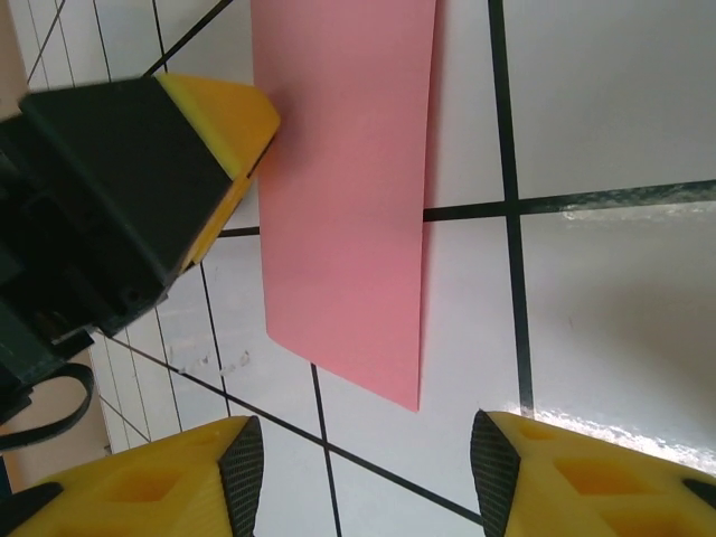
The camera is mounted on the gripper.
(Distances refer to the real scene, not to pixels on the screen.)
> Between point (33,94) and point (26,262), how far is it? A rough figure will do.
Approximately 43 millimeters.
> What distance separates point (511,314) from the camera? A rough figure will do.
About 121 millimeters.
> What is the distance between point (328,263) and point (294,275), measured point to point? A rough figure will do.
Looks like 25 millimeters.
